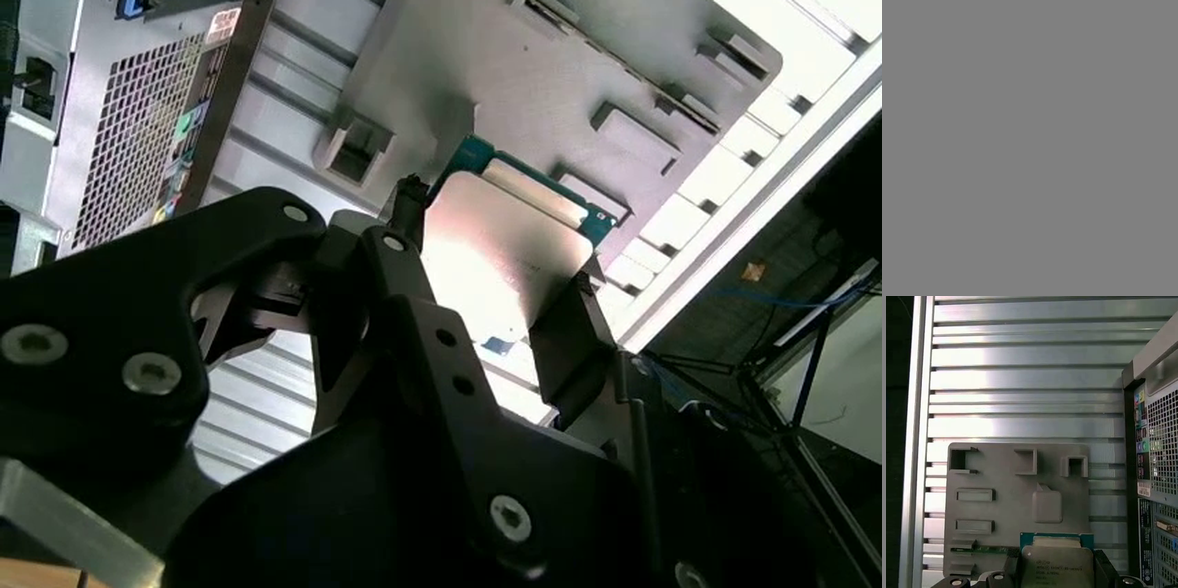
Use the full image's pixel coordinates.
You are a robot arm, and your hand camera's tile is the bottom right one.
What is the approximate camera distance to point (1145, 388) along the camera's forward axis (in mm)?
324

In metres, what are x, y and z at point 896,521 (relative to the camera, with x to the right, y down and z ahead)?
(-0.727, 0.428, 1.237)

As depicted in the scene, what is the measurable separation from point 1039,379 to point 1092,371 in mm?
85

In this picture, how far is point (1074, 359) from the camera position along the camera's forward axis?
1.280 feet

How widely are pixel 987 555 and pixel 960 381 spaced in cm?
27.7

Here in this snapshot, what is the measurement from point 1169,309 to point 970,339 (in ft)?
1.072

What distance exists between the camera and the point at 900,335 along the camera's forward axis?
4.354 feet

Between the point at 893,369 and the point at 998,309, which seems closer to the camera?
the point at 998,309

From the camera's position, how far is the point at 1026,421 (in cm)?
38.2

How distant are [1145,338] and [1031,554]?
1.275ft

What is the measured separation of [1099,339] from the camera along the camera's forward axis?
0.394m

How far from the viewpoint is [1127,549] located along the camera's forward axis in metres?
0.342

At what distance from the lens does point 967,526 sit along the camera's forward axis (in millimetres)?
355

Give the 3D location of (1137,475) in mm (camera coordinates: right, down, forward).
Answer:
(148, 48, 345)

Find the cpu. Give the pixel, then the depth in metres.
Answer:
(1056, 564), 0.138 metres

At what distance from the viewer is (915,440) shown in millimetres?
387

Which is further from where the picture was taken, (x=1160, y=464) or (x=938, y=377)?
(x=938, y=377)

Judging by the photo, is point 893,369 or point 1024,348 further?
point 893,369

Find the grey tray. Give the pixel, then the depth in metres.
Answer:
(1007, 509), 0.362 metres
